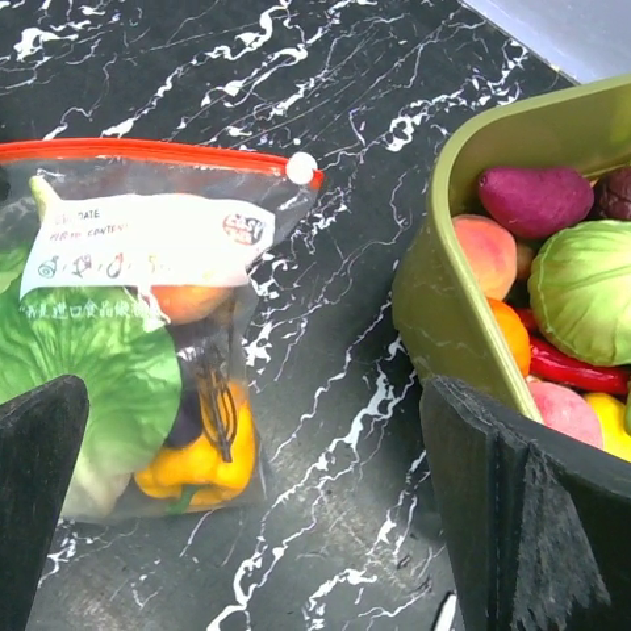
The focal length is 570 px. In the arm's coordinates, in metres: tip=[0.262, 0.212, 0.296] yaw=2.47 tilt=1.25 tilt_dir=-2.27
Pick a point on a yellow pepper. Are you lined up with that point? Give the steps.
Yellow pepper: pixel (213, 454)
Spot straight below the gripper: (237, 479)
Error right in the picture ≈ -0.014 m
Error up in the picture ≈ 0.013 m
Picture right, in the arm's axes = (cos(yaw), sin(yaw)) = (cos(2.47), sin(2.47)) = (-0.783, 0.622)
Picture up, in the arm's axes = (-sin(yaw), cos(yaw)) = (-0.622, -0.783)
Move = error right · picture right + error up · picture up = -0.014 · (-0.783, 0.622) + 0.013 · (-0.622, -0.783) = (0.003, -0.019) m
Target = tip + move = (0.262, 0.212) + (0.003, -0.019) = (0.265, 0.193) m
Length of the move = √(0.003² + (-0.019)²) = 0.019 m
Lined up (within 0.02 m)? 0.019 < 0.02, so yes
